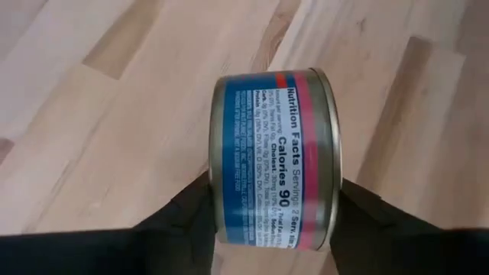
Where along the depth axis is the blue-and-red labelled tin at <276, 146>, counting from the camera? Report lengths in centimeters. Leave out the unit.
8.2

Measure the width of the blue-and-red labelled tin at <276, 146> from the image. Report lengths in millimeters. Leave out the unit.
44

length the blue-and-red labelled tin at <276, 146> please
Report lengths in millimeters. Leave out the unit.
67

